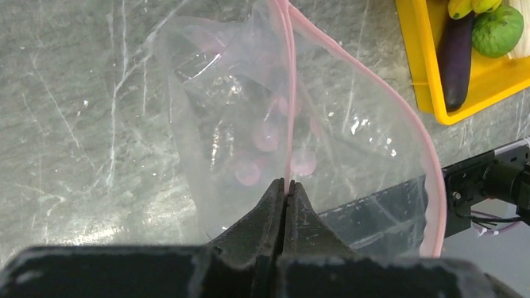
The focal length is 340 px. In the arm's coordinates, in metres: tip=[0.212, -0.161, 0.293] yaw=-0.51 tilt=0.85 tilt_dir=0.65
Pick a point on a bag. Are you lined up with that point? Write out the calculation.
Bag: at (263, 85)
Spot straight below the gripper: (199, 133)
Error right in the picture ~ 0.077 m
Error up in the picture ~ 0.058 m
Picture right, in the arm's axes = (cos(yaw), sin(yaw)) = (cos(-0.51), sin(-0.51)) = (0.873, -0.488)
Picture up, in the arm's axes = (-sin(yaw), cos(yaw)) = (0.488, 0.873)
Move = error right * picture right + error up * picture up = 0.077 * (0.873, -0.488) + 0.058 * (0.488, 0.873) = (0.096, 0.013) m
Target = tip + move = (0.212, -0.161) + (0.096, 0.013) = (0.308, -0.148) m
Length of the move = sqrt(0.096**2 + 0.013**2) = 0.097 m
Lined up (within 0.02 m)? 0.097 >= 0.02, so no
